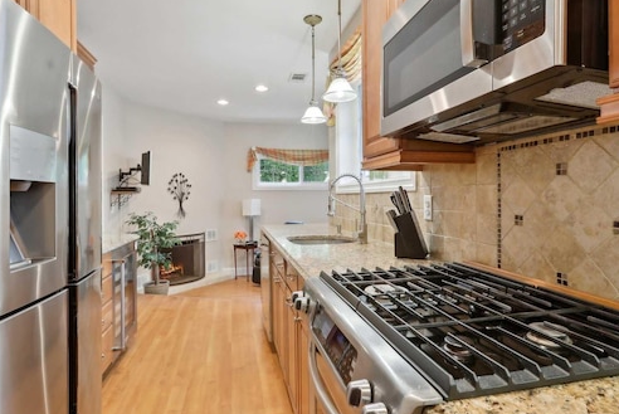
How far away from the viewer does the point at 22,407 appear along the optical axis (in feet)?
3.85

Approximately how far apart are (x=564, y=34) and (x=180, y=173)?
563 centimetres

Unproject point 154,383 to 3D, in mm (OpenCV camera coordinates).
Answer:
(-1018, 1151, 2470)

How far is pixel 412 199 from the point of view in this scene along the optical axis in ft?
6.47

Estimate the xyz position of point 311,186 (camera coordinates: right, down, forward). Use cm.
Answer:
(4, -38, 679)

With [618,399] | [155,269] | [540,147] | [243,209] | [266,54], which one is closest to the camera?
[618,399]

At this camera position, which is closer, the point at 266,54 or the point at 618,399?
the point at 618,399

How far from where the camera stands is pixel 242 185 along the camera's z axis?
650 cm

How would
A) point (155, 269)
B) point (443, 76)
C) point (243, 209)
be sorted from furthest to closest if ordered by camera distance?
point (243, 209) > point (155, 269) > point (443, 76)

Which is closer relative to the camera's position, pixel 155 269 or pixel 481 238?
pixel 481 238

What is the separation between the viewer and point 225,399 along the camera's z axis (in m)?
2.29

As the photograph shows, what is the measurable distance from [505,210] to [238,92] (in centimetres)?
402

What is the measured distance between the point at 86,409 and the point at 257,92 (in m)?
3.83

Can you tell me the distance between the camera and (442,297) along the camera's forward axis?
1.00 meters

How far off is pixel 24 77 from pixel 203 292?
4.56 meters

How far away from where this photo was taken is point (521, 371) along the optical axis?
59 centimetres

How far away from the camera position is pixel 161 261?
15.8ft

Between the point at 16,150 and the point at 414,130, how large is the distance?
1.25m

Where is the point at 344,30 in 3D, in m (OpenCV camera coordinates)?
(0.29, -1.47, 3.01)

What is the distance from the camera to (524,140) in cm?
119

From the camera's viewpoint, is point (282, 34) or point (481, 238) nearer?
point (481, 238)

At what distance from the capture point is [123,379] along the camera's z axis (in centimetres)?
252

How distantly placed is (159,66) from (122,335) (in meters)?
2.56
